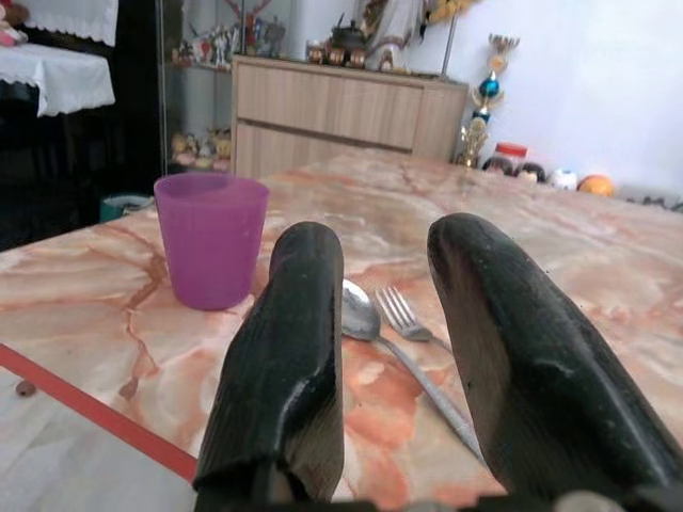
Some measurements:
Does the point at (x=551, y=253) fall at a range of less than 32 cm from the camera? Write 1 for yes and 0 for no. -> 0
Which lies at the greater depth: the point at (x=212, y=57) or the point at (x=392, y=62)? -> The point at (x=212, y=57)
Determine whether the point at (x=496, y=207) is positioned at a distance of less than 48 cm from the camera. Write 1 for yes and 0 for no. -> 0
